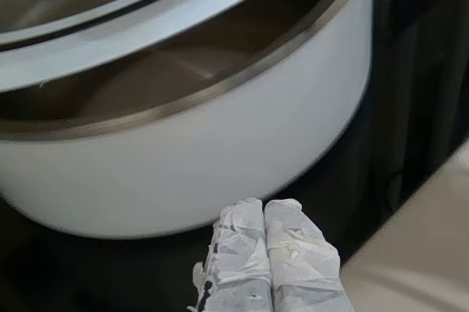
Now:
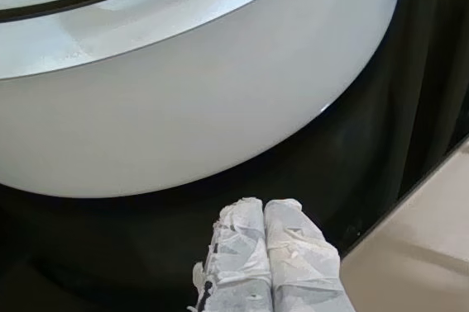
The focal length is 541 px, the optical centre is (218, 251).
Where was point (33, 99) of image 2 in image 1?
[94, 161]
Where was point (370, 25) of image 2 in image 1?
[346, 95]
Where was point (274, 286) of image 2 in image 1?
on the gripper
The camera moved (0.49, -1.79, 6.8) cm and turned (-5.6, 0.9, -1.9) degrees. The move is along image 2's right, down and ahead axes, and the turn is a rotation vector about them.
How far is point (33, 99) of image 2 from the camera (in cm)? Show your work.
Match in image 1: (94, 161)
Lens distortion: small
Corrected for the turn = (94, 161) rotated by (5.6, -0.9, 1.9) degrees = (86, 101)
Parallax in x = 86 − 33 = 53 px
Pixels from centre = 86 − 218 = -132 px
Depth = (focal length × move right − pixels from centre × move ahead) / parallax = (541 × 0.49 − (-132) × 6.8) / 53 = (265.09 − (-897.6)) / 53 = 1162.69 / 53 = 21.9 cm
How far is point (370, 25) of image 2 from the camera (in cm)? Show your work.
Match in image 1: (346, 95)
Lens distortion: small
Corrected for the turn = (346, 95) rotated by (5.6, -0.9, 1.9) degrees = (347, 41)
Parallax in x = 347 − 370 = -23 px
Pixels from centre = 347 − 218 = 129 px
Depth = (focal length × move right − pixels from centre × move ahead) / parallax = (541 × 0.49 − 129 × 6.8) / (-23) = (265.09 − 877.2) / (-23) = -612.11 / (-23) = 26.6 cm
